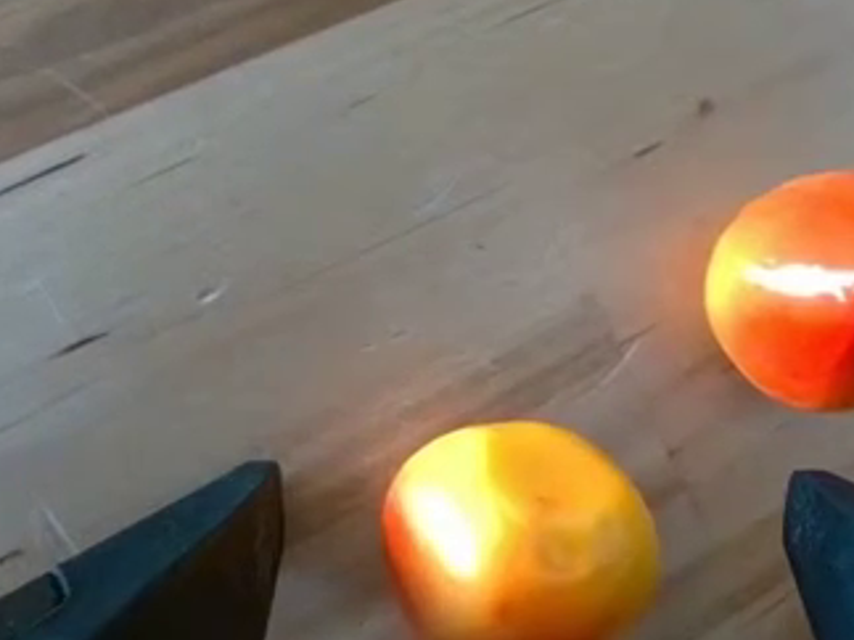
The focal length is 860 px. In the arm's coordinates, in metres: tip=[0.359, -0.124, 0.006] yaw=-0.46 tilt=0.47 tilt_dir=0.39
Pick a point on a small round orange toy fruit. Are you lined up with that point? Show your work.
Small round orange toy fruit: pixel (524, 551)
Where the gripper would land: (528, 510)
Error right in the image ≈ -0.012 m
Error up in the image ≈ 0.001 m
Image right, in the arm's axes = (cos(yaw), sin(yaw)) = (cos(-0.46), sin(-0.46)) = (0.896, -0.444)
Image up, in the arm's axes = (-sin(yaw), cos(yaw)) = (0.444, 0.896)
Move = error right × image right + error up × image up = -0.012 × (0.896, -0.444) + 0.001 × (0.444, 0.896) = (-0.010, 0.006) m
Target = tip + move = (0.359, -0.124) + (-0.010, 0.006) = (0.349, -0.118) m
Distance to move = √((-0.010)² + 0.006²) = 0.012 m
Lined up (within 0.02 m)? 0.012 < 0.02, so yes
